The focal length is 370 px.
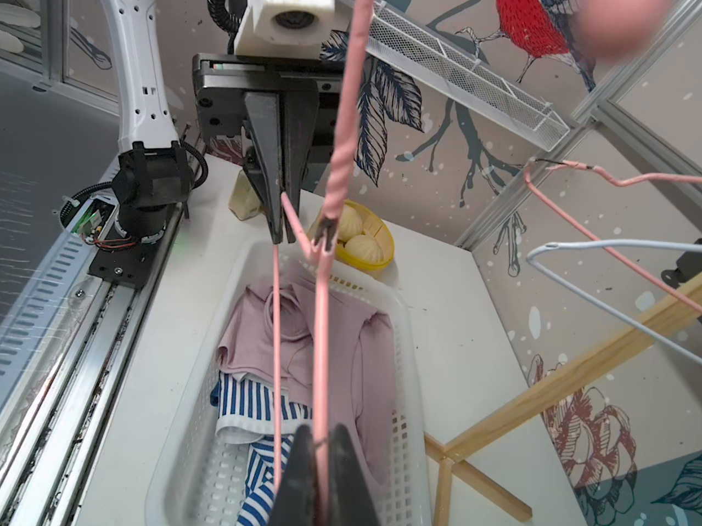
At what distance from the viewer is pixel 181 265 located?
547 mm

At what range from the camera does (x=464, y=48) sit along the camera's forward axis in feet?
2.369

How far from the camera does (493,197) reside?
981mm

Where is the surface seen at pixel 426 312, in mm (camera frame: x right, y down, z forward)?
(148, 91, 772)

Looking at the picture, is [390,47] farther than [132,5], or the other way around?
[390,47]

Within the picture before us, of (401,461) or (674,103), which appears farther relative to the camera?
(674,103)

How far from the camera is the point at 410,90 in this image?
770 millimetres

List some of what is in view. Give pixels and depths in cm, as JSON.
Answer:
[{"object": "tank tops", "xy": [361, 352], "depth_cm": 43.0}]

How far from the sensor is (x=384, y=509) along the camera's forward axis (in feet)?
1.408

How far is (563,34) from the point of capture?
0.724 meters

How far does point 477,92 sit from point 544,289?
1.393 feet

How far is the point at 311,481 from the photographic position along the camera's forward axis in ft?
0.263

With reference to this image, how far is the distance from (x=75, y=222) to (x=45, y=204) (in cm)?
5.0

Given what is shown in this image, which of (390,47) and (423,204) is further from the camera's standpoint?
(423,204)

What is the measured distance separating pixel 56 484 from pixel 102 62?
2.221 ft

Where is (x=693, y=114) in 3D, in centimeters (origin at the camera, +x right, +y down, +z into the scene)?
(58.5, -24.1, 67.6)

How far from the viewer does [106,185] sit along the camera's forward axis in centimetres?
53.0

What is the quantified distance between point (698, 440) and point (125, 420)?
2.572ft
